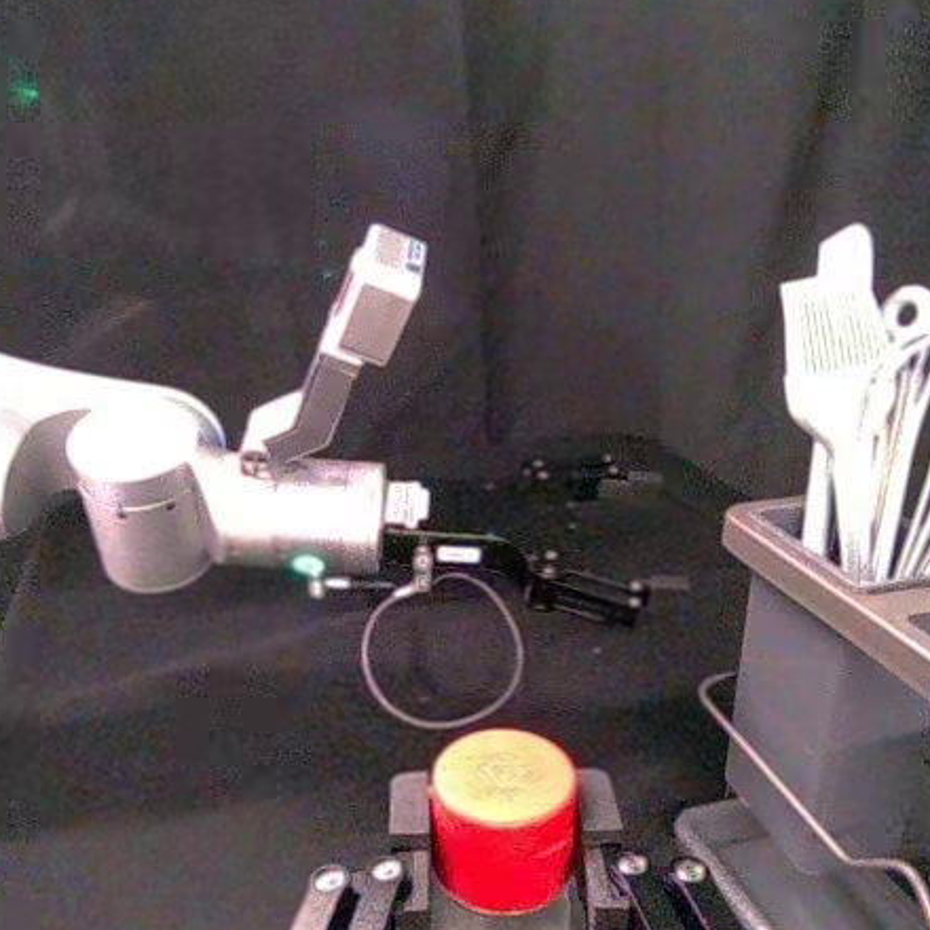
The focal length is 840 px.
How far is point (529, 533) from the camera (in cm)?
40.8
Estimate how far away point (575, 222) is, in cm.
78.1
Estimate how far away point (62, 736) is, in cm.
44.0
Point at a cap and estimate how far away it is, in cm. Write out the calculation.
Pixel: (504, 844)
Edges: (505, 730), (505, 914)
Size in the image = 914 − 730 = 184 px
Physical size ≈ 2.9 cm
Distance = focal length × physical size / size in the image = 840 × 2.9 / 184 = 13.2 cm
